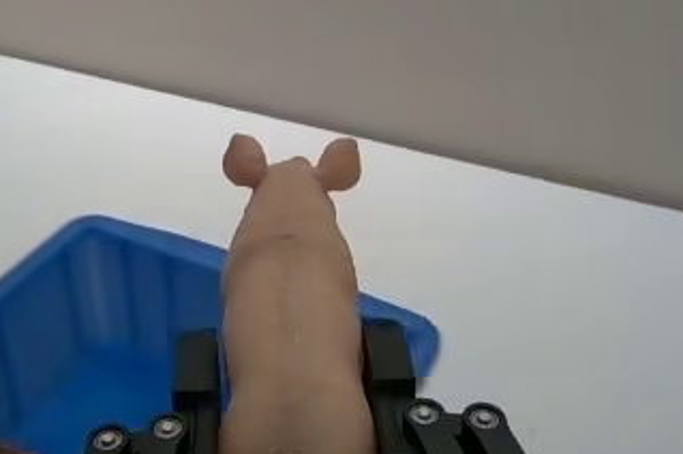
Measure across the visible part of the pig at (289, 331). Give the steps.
True span ≈ 2.5 cm
Endpoints: (223, 331), (360, 331)
Span in pixels = 360 − 223 = 137 px
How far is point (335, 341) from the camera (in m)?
0.151
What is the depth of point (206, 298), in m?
0.377
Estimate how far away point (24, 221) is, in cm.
52.1
